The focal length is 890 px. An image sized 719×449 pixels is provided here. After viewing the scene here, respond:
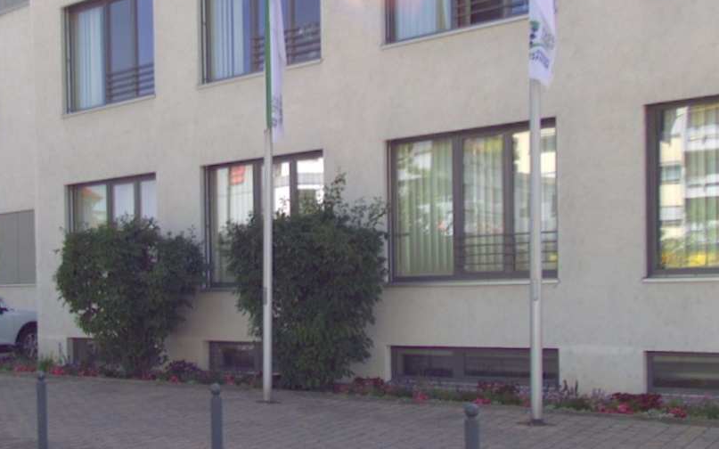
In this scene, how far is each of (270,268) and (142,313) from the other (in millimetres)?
3058

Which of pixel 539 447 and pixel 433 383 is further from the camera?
pixel 433 383

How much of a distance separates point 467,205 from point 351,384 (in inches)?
115

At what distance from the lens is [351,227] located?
11860mm

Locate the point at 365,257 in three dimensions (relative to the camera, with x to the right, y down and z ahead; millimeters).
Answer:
(49, 402, 11344)

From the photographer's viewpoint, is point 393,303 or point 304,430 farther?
point 393,303

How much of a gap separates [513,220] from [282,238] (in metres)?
3.03

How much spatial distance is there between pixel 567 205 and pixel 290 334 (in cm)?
371

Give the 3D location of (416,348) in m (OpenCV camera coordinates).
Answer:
(0.76, 1.67, 12.47)

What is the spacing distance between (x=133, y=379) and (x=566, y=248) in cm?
652

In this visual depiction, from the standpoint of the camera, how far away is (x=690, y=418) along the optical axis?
9.36 m

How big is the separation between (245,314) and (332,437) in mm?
5400

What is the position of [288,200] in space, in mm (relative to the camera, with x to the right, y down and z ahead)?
(-923, -299, 11340)

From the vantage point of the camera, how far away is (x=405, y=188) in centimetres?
1309

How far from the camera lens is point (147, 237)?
1317 cm

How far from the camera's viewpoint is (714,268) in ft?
35.4

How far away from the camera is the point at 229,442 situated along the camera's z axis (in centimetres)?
845

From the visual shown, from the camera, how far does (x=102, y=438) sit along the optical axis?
8683 mm

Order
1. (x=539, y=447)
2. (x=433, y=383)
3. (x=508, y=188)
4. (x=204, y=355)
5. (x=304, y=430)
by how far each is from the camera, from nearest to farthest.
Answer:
(x=539, y=447), (x=304, y=430), (x=433, y=383), (x=508, y=188), (x=204, y=355)

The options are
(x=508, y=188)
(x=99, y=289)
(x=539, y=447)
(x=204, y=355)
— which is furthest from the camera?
(x=204, y=355)

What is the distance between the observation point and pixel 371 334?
12.6 m

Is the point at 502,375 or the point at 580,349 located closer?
the point at 580,349

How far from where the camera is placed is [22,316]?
17.2 metres
